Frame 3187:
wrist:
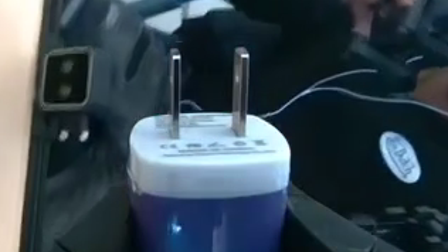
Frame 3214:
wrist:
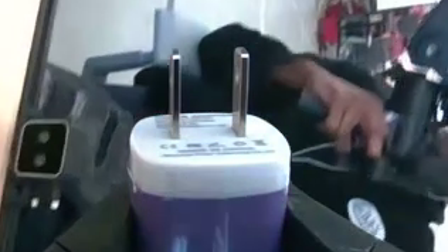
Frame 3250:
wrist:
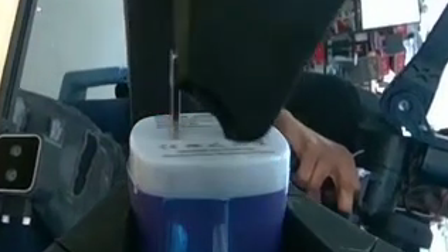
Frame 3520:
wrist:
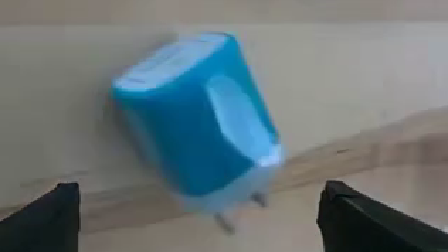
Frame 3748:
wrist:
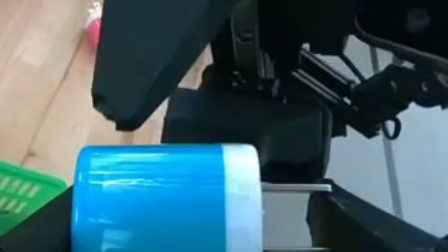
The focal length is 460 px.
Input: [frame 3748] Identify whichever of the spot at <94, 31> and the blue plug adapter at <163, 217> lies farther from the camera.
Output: spot at <94, 31>
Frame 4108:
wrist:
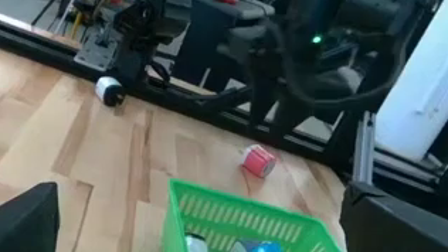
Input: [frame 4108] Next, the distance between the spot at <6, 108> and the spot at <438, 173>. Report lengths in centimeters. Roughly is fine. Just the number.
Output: 78
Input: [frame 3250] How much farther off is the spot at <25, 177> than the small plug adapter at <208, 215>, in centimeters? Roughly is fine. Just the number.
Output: 23
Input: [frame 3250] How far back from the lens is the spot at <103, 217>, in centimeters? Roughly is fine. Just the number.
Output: 8
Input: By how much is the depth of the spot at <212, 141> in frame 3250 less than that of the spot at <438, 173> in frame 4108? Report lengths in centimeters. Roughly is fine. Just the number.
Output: 83
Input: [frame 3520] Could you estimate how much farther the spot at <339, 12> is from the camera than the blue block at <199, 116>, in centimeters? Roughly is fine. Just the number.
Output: 6
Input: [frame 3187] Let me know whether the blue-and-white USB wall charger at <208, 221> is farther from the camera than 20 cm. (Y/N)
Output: N
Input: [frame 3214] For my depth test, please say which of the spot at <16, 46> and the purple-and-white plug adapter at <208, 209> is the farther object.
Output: spot at <16, 46>
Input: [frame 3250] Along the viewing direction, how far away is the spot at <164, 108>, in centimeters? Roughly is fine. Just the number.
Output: 12
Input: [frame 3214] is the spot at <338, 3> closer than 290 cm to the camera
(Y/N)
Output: N
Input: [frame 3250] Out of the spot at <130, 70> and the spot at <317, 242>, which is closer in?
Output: spot at <317, 242>
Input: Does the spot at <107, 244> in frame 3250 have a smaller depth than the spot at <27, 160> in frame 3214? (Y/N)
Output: Y
